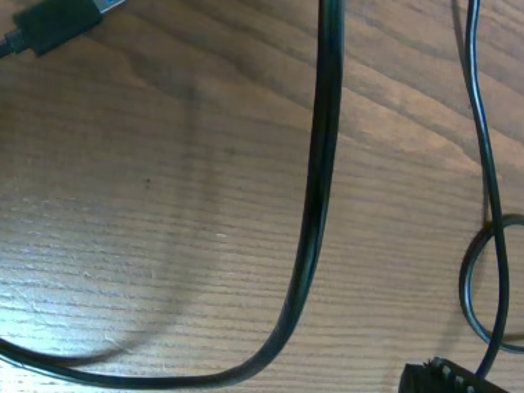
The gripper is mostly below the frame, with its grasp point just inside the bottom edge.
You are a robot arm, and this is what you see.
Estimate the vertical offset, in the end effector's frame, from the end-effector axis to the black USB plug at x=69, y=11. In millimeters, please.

Shift 71 mm up.

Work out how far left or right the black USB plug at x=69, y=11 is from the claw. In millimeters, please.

46 mm left.

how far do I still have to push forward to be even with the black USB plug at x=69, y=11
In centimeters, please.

Estimated 10.5 cm.

